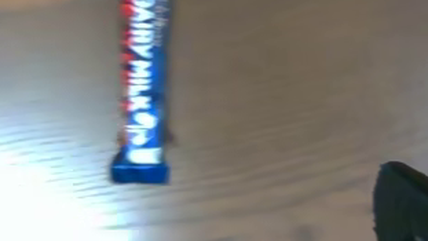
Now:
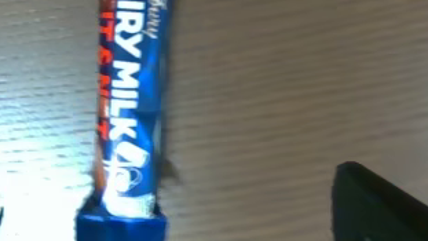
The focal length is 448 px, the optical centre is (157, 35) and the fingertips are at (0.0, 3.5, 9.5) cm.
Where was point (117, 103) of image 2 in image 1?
[135, 87]
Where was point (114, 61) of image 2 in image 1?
[132, 61]
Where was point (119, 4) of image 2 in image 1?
[135, 25]
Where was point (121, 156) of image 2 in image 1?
[139, 122]
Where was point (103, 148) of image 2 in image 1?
[126, 117]
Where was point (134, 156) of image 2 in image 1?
[147, 121]
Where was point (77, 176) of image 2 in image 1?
[107, 142]
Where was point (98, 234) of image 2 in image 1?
[123, 177]
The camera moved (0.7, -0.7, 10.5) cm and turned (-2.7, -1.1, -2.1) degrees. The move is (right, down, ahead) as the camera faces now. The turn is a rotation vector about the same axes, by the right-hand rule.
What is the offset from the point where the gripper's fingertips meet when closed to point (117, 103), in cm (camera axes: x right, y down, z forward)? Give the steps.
In image 1: (135, 87)
Lens distortion: small
With the camera's turn undone = (135, 87) rotated by (2.7, 1.1, 2.1) degrees = (142, 65)
Disparity in y = 65 − 103 = -38 px
Pixels from centre = 65 − 35 = 30 px
Depth = (focal length × move down − pixels from centre × move ahead) / disparity = (448 × (-0.7) − 30 × 10.5) / (-38) = (-313.6 − 315) / (-38) = -628.6 / (-38) = 16.5 cm
Right of the camera = (x − centre x) × depth / focal length = (117 − 157) × 16.5 / 448 = -1.5 cm
Down from the camera = (y − centre y) × depth / focal length = (103 − 35) × 16.5 / 448 = 2.5 cm
Offset = (right, down, depth) − fingertips = (-1.5, 2.5, 16.5) − (0.0, 3.5, 9.5) = (-1.5, -1.0, 7.0) cm
Between the fingers? no
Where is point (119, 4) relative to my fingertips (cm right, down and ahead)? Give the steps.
In image 1: (135, 25)
Lens distortion: small
With the camera's turn undone = (135, 25) rotated by (2.7, 1.1, 2.1) degrees = (144, 3)
Disparity in x = 144 − 119 = 25 px
Pixels from centre = 144 − 157 = -13 px
Depth = (focal length × move right − pixels from centre × move ahead) / disparity = (448 × 0.7 − (-13) × 10.5) / 25 = (313.6 − (-136.5)) / 25 = 450.1 / 25 = 18.0 cm
Right of the camera = (x − centre x) × depth / focal length = (119 − 157) × 18.0 / 448 = -1.5 cm
Down from the camera = (y − centre y) × depth / focal length = (4 − 35) × 18.0 / 448 = -1.2 cm
Offset = (right, down, depth) − fingertips = (-1.5, -1.2, 18.0) − (0.0, 3.5, 9.5) = (-1.5, -4.7, 8.5) cm
Between the fingers? no
